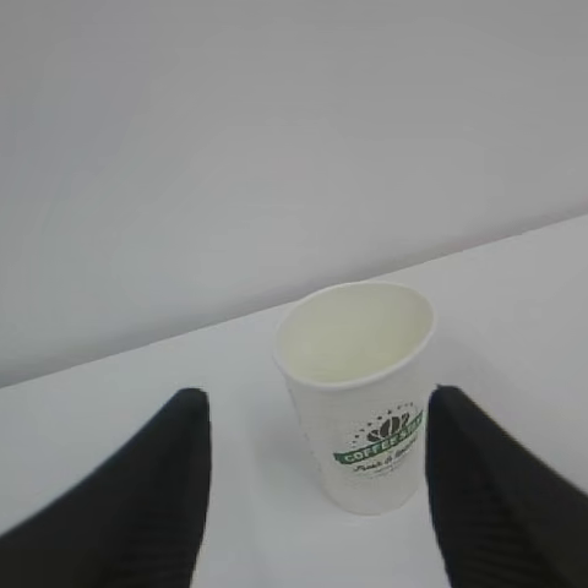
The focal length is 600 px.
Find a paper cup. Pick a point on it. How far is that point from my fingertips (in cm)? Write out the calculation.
Where the fingertips would meet: at (320, 452), depth ≈ 12.0 cm
Paper cup: at (350, 342), depth ≈ 36.9 cm
Forward = object depth - fingertip depth = 36.9 - 12.0 = 24.9 cm
Right of the fingertips ≈ 2.5 cm
Down from the fingertips ≈ 0.7 cm
Straight-line distance = sqrt(forward^2 + right^2 + down^2) = sqrt(24.9^2 + 2.5^2 + 0.7^2) = 25.0 cm
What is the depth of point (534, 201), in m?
0.614
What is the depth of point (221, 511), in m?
0.370
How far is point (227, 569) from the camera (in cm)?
33.6
